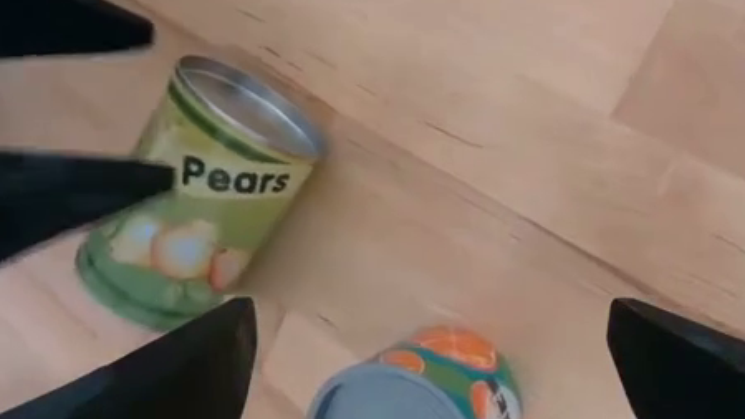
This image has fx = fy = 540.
[request] How far does the can located at (x=164, y=257) sit to either side of the jaws? Roughly is fine.
[reply] Left: 0.09 m.
[request] find the forward offset of the can located at (x=164, y=257) from the fingertips along the gripper's pointing direction
Roughly is fine.
[reply] 0.09 m.
